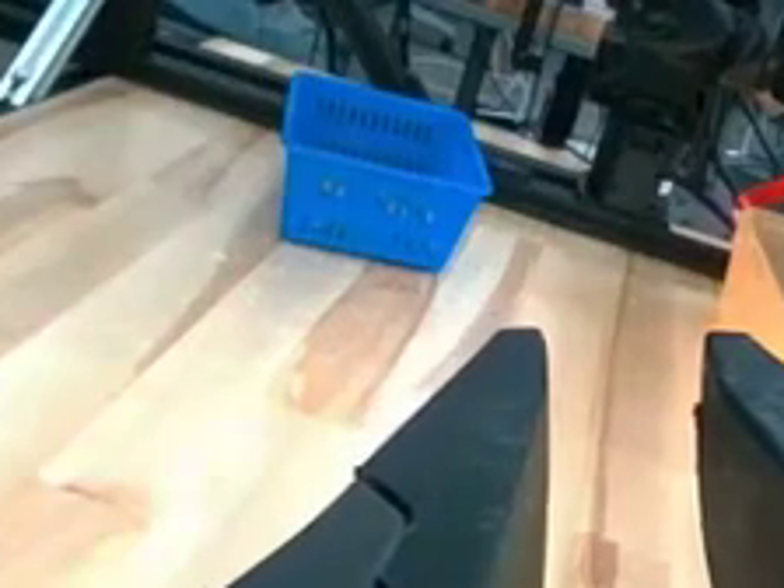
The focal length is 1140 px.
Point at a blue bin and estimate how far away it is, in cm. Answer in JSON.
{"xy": [390, 187], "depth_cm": 59.8}
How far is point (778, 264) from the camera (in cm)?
71.2
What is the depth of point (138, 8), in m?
0.77
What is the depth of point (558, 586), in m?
0.40
